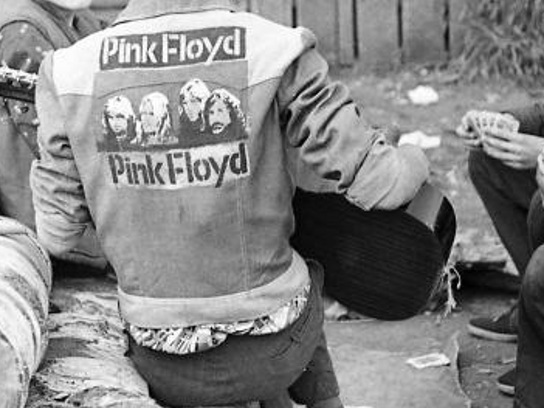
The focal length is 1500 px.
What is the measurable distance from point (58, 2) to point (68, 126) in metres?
1.33

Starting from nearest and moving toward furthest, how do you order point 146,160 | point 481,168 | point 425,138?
1. point 146,160
2. point 481,168
3. point 425,138

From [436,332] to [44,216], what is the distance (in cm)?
244

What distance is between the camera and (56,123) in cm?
417

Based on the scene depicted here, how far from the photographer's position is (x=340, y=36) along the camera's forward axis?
9.28m

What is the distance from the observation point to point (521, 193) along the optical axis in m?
5.74

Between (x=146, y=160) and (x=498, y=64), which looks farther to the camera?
(x=498, y=64)

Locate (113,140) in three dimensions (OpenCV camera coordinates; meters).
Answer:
(-0.43, -0.17, 4.08)

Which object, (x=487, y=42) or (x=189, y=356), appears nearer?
(x=189, y=356)

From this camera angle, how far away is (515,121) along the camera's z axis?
559cm

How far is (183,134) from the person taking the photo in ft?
13.3

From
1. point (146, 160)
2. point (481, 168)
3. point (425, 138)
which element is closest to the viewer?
point (146, 160)

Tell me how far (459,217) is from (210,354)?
10.7 ft

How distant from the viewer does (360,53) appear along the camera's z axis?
30.5ft

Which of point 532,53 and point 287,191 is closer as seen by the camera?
point 287,191

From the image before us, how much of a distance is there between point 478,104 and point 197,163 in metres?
4.81

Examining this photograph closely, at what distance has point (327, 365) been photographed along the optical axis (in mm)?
4793

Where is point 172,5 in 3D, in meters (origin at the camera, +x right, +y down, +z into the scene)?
(-0.27, -0.55, 4.11)

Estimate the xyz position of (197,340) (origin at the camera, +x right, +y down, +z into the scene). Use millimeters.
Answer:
(-207, 380, 4177)

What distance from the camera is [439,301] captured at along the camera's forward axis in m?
6.60

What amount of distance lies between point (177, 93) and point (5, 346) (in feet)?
2.73

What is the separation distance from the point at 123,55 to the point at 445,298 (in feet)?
9.62

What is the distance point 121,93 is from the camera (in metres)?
4.05
